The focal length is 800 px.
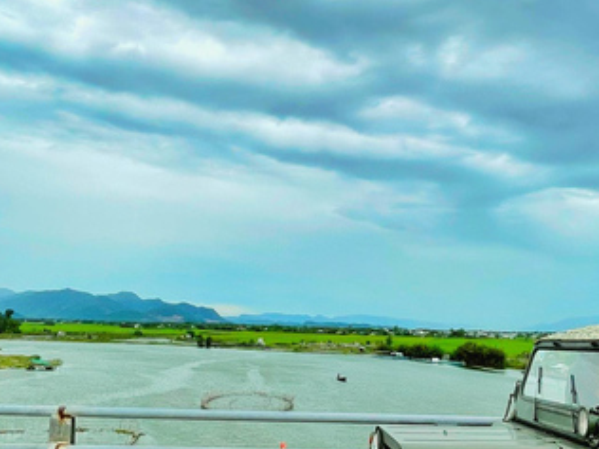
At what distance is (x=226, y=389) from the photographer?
58.2 metres

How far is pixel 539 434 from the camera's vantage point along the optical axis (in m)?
5.31

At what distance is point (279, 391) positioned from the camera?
57749 mm

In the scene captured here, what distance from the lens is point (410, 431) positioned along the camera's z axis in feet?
18.1

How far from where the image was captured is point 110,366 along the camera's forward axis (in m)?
80.7

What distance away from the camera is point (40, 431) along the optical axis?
3944cm
